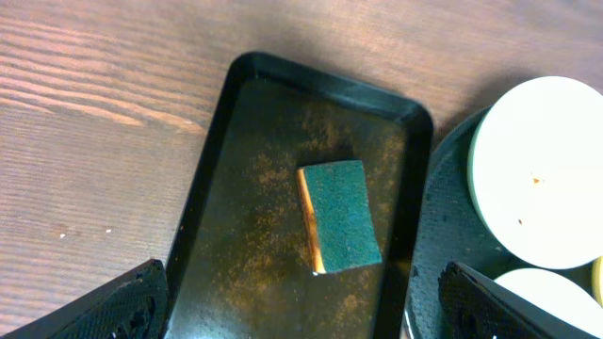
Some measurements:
the point at (309, 29) vs the point at (191, 324) farther ... the point at (309, 29)
depth at the point at (471, 256) ... 30 cm
the point at (259, 291) distance to camera ... 26 cm
camera depth of the point at (364, 254) ... 25 cm
